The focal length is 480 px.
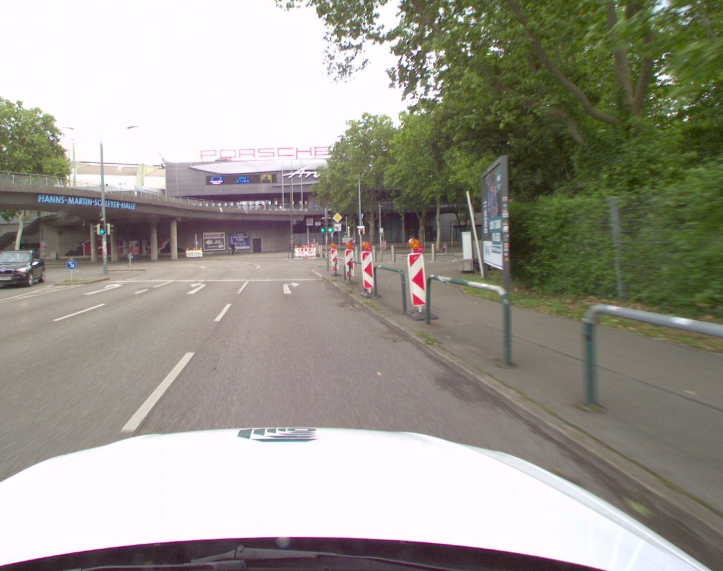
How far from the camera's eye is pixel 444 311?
1038 cm

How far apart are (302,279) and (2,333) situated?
1469 centimetres

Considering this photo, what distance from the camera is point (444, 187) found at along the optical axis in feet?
193

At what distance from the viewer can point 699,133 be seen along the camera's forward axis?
3524 centimetres

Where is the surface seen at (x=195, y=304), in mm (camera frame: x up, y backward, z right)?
(-516, -12177, -4420)

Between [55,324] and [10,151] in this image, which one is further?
[10,151]

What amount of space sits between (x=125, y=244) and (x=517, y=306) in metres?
64.0

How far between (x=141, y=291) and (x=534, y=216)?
12.3 metres

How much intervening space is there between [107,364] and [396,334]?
189 inches

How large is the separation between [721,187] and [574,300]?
3815 mm

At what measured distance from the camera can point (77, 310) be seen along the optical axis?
34.8ft

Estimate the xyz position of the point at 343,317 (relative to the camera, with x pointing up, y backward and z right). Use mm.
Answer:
(-663, -10560, -470)

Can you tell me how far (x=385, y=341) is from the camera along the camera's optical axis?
26.1 feet

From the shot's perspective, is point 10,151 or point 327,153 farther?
point 327,153

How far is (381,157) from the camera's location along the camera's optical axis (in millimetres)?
62693

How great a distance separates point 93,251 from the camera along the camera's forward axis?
54142 mm

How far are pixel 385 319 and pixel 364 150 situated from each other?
62.3 m

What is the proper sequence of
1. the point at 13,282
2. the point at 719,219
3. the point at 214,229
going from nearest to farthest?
the point at 719,219, the point at 13,282, the point at 214,229

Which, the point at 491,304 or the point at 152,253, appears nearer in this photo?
the point at 491,304

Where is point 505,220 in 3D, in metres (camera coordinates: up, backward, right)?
(1.57, -12.23, 3.28)

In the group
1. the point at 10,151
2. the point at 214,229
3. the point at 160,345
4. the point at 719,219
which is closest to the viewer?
the point at 160,345

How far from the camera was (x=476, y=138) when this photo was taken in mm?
19160

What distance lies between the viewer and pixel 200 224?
214 ft
